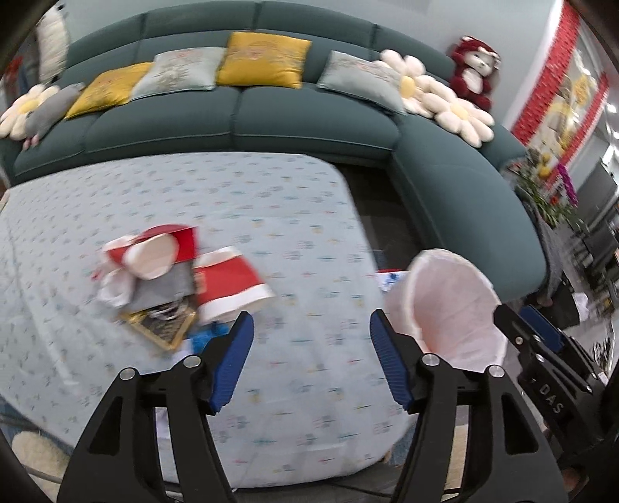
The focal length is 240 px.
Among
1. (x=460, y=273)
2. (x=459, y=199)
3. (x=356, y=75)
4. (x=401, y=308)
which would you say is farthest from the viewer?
(x=356, y=75)

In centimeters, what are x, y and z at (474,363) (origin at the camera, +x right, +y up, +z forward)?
(28.9, -19.7, 31.4)

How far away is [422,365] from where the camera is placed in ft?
0.238

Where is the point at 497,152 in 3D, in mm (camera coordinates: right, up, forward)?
(1138, 603, 1025)

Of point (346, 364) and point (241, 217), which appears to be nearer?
point (346, 364)

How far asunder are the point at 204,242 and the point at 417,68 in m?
1.598

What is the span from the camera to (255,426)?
8.15 inches

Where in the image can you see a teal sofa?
(310, 124)

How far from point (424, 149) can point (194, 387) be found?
1.017 m

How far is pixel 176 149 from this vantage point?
2.467 ft

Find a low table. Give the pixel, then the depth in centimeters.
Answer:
[271,201], 40.8 centimeters

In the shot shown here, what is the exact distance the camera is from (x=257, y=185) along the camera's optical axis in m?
0.426

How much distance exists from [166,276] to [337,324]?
23.4 centimetres

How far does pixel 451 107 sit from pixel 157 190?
1.560 metres

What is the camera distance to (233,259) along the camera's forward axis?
0.942 feet

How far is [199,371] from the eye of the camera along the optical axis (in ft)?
0.233

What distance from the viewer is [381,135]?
0.893m

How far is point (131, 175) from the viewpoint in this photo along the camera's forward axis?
385 millimetres

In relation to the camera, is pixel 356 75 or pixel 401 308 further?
pixel 356 75
